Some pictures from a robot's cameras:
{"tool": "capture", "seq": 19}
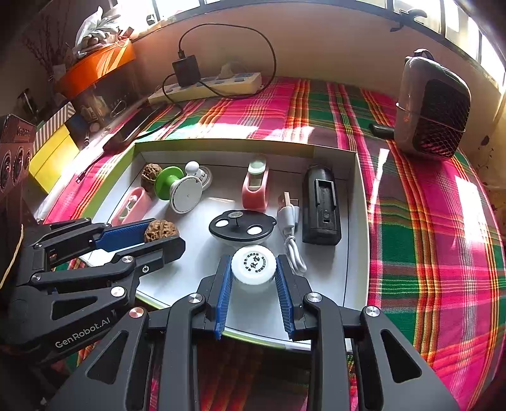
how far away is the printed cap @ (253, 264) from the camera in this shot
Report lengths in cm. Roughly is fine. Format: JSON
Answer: {"answer_cm": 11}
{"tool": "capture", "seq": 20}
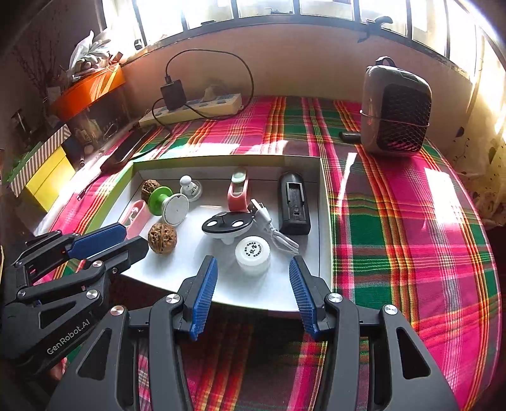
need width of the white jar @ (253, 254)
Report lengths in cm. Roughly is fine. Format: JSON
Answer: {"answer_cm": 3}
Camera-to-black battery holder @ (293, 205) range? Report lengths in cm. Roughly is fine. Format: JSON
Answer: {"answer_cm": 17}
